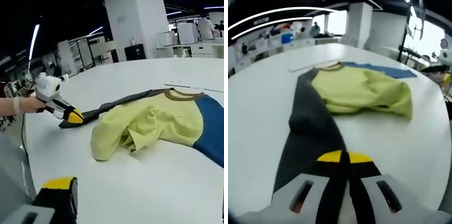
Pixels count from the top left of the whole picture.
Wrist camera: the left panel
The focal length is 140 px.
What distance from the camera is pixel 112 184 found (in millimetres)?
225

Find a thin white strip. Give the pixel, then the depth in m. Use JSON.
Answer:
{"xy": [203, 87], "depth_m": 0.429}

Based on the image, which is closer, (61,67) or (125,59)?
(125,59)

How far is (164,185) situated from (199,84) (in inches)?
16.86

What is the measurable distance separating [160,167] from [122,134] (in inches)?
4.47

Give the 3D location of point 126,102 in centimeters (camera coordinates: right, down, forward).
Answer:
(5.2, -3.3, 50.2)

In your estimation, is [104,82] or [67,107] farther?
[104,82]

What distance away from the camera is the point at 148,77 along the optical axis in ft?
2.355

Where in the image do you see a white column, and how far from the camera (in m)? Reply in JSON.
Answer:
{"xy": [134, 15], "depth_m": 2.500}

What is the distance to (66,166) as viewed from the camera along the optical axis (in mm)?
308

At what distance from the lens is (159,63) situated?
0.990 meters

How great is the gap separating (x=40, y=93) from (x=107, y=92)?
362 millimetres

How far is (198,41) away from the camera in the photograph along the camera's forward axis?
6.956 feet

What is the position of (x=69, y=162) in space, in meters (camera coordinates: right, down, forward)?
(-0.106, 0.117, 0.319)

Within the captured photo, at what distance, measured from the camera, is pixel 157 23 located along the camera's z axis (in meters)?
2.686

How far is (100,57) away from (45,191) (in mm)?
6513

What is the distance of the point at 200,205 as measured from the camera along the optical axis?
13.3 centimetres

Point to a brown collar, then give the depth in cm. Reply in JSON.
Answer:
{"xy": [184, 95], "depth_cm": 40.8}

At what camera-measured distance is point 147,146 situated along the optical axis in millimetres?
279

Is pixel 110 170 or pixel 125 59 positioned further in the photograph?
pixel 125 59
